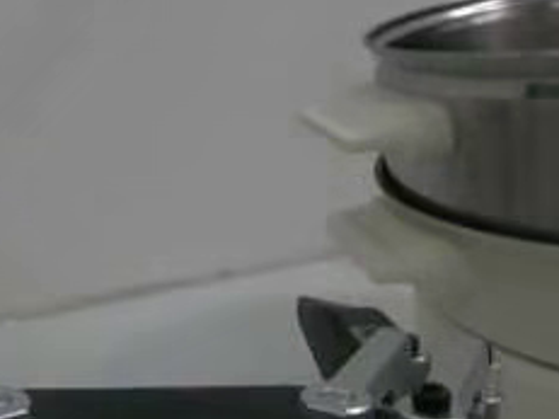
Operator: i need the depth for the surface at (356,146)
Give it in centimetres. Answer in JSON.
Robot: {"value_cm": 35}
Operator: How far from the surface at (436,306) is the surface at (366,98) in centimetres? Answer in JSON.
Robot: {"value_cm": 10}
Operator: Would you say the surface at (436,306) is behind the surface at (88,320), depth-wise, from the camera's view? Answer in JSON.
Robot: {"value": false}
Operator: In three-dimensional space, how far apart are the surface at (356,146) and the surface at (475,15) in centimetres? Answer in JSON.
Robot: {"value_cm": 19}
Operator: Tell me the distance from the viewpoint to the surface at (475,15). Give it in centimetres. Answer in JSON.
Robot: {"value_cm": 50}
